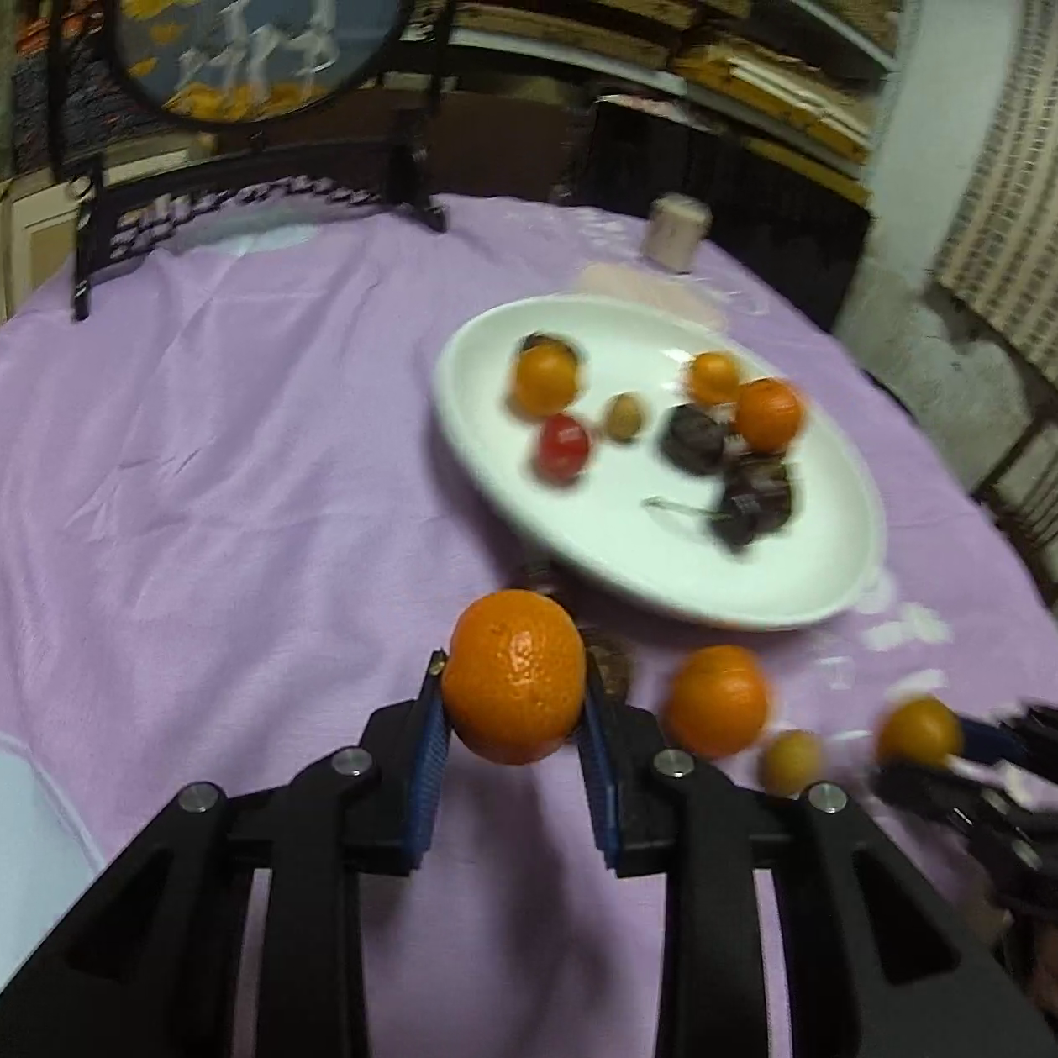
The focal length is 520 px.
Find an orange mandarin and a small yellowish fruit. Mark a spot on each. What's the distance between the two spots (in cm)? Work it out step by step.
Orange mandarin: at (514, 672), depth ≈ 9.4 cm
Small yellowish fruit: at (792, 759), depth ≈ 15.5 cm
Difference across the image ≈ 11.7 cm
Depth difference = 15.5 − 9.4 = 6.1 cm
Straight-line distance = √(difference across the image² + depth difference²) = √(11.7² + 6.1²) = 13.2 cm
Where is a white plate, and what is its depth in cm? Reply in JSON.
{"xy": [830, 579], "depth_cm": 21.6}
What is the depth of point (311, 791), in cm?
7.0
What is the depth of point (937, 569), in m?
0.267
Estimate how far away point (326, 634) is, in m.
0.172
